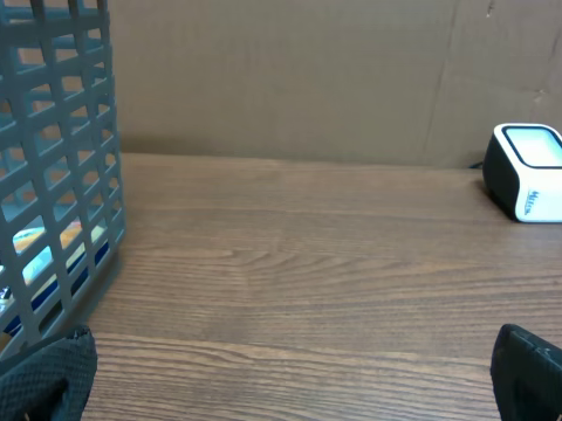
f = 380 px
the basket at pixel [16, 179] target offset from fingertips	14 centimetres left, 0 centimetres up, 11 centimetres forward
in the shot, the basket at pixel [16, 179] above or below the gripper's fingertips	above
